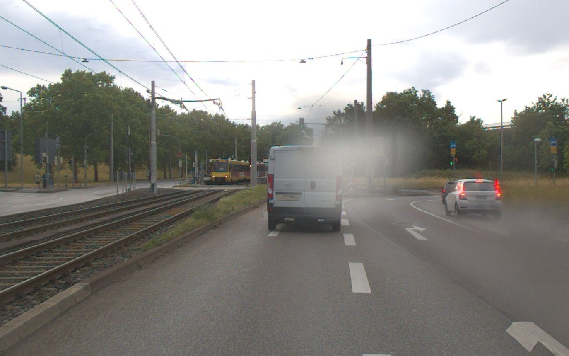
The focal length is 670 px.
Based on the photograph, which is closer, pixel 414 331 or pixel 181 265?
pixel 414 331

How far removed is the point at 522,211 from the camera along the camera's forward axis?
27.4m

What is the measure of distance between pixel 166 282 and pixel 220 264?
2156mm

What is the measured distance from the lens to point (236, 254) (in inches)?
507

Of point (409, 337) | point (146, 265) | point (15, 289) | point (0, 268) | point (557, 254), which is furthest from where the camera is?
point (557, 254)

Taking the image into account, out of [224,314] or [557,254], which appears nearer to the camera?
[224,314]

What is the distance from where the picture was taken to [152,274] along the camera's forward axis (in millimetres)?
10169

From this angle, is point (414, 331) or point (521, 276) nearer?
point (414, 331)

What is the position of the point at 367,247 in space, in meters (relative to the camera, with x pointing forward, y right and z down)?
(14.63, 1.82, 1.44)

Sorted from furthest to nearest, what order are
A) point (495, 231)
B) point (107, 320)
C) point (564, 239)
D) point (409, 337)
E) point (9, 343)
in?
point (495, 231) > point (564, 239) > point (107, 320) > point (409, 337) > point (9, 343)

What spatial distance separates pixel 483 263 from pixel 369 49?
43.5 m

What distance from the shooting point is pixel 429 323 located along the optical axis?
6984 millimetres

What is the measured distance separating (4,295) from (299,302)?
4.33 meters

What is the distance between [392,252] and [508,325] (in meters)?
6.73

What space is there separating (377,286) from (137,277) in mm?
3492

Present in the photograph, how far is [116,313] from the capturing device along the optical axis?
739 cm

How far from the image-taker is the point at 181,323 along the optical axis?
6.92 meters

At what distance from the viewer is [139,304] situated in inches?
311

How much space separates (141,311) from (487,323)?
380cm

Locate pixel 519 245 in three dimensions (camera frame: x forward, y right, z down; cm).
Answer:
(1515, 538, 147)

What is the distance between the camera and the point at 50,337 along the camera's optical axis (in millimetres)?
6278

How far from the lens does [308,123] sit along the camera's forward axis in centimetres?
6410

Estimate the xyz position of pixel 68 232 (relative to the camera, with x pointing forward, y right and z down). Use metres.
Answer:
(18.46, -5.90, 1.41)
